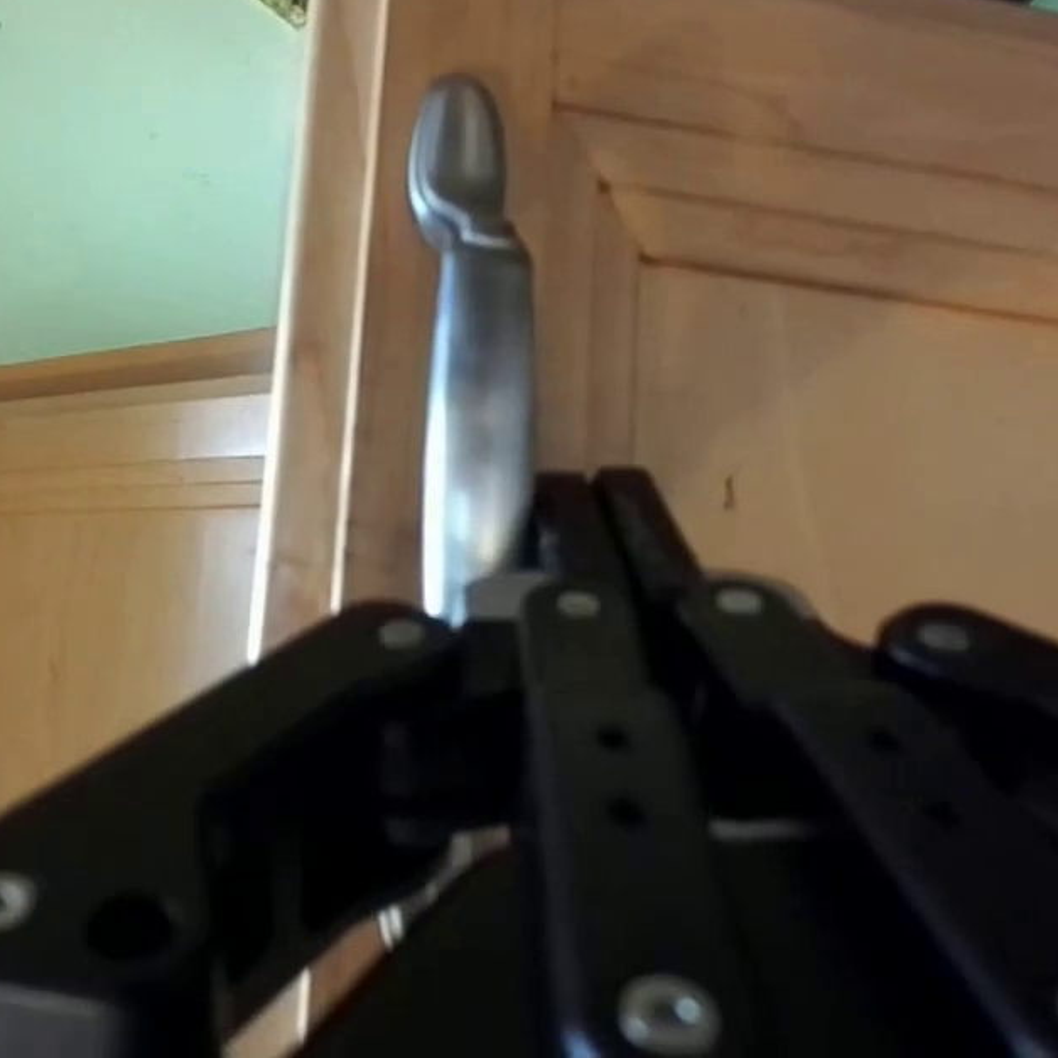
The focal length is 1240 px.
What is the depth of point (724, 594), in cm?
13.2
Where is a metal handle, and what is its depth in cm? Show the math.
Position in the image: (480, 365)
Endpoints: (433, 350), (536, 346)
Size in the image = √((536 − 433)² + (350 − 346)²) = 103 px
Physical size ≈ 1.3 cm
Distance from the camera = focal length × physical size ÷ size in the image = 1240 × 1.3 ÷ 103 = 15.7 cm
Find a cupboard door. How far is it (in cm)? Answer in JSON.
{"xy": [966, 402], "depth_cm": 20.1}
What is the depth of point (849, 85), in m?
0.197
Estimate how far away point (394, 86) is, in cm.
17.7
